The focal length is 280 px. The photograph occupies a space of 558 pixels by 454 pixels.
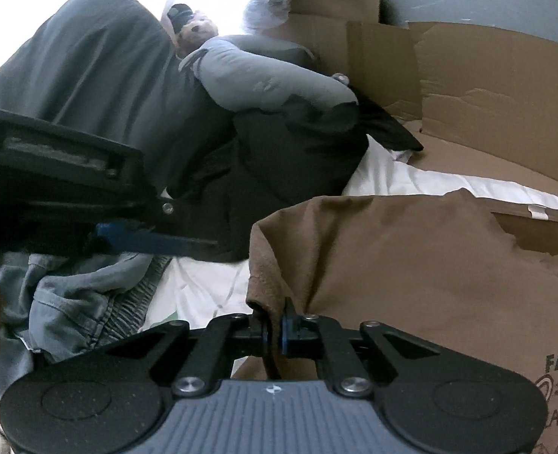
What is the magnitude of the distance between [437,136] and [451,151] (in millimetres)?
68

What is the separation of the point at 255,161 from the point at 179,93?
183 millimetres

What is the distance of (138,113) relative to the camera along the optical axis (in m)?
0.35

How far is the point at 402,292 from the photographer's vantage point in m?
0.21

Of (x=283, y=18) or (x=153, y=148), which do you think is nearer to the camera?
(x=153, y=148)

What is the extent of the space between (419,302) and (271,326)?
154mm

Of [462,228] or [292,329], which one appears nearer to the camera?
[292,329]

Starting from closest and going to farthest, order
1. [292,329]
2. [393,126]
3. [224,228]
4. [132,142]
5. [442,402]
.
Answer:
[442,402]
[292,329]
[224,228]
[132,142]
[393,126]

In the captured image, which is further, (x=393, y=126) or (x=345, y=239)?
(x=393, y=126)

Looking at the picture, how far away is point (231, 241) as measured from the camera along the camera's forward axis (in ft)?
0.96

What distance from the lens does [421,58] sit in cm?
37.2

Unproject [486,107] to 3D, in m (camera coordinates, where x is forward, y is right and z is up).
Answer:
(0.333, 0.338, 0.198)

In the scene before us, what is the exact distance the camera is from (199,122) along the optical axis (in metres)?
0.37

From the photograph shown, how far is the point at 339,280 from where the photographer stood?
0.772 feet

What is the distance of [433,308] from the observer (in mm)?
194

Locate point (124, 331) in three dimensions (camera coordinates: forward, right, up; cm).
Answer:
(24.0, -15.8, -10.6)

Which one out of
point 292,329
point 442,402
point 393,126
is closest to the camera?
point 442,402

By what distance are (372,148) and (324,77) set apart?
0.13 meters

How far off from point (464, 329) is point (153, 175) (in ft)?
1.37

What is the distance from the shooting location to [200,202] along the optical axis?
13.29 inches

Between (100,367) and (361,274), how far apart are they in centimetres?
21.6

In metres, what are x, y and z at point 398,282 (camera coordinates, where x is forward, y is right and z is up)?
(0.221, 0.102, -0.047)

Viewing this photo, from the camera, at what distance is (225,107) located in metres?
0.38
